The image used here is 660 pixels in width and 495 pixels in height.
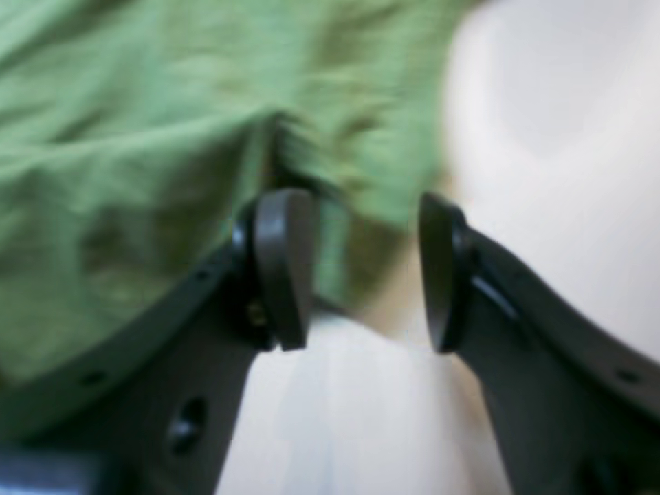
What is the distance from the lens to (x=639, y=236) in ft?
0.634

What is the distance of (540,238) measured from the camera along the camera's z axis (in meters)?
0.192

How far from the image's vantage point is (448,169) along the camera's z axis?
0.627 feet

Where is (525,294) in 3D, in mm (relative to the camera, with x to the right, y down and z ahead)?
(38, 9, 70)

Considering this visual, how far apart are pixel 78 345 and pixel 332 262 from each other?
0.394 feet

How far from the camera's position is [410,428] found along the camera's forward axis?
18.7 cm

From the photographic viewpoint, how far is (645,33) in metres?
0.193

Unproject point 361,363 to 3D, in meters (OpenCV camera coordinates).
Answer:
(0.016, 0.058, 0.187)

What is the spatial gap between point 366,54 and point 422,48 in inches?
1.18

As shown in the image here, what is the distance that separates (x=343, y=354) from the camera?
187 mm

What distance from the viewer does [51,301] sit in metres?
0.181

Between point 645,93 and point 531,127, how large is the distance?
72 millimetres

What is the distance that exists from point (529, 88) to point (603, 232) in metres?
0.088

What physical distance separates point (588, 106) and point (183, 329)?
0.744ft

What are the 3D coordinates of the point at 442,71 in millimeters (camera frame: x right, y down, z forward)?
(60, -93, 194)

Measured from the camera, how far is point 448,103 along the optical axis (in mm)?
192

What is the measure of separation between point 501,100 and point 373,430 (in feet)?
0.598

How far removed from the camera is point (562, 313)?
64 mm
